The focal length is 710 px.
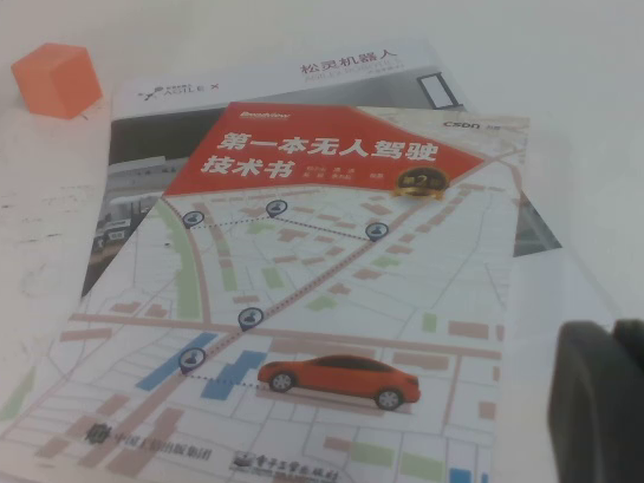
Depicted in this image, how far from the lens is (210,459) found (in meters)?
0.247

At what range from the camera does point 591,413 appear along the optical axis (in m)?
0.090

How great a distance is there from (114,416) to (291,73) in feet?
0.986

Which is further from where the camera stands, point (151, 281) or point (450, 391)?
point (151, 281)

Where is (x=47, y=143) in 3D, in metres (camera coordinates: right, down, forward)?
(-0.175, -0.063, 0.460)

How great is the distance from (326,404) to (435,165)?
0.158 metres

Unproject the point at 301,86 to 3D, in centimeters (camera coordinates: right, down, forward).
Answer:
(-1.4, -10.5, 48.2)

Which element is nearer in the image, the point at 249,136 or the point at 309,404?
the point at 309,404

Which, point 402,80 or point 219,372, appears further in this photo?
point 402,80

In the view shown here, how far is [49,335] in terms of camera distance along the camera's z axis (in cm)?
32.7

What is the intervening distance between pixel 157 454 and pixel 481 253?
6.37 inches

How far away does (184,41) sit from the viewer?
21.99 inches

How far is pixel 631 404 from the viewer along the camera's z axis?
86 millimetres

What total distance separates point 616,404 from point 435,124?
328 millimetres

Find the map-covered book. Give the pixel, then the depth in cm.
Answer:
[310,306], 29.9 cm

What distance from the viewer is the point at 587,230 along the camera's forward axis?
0.342 meters

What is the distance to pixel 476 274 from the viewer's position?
310 millimetres

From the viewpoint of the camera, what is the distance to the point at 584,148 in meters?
0.397
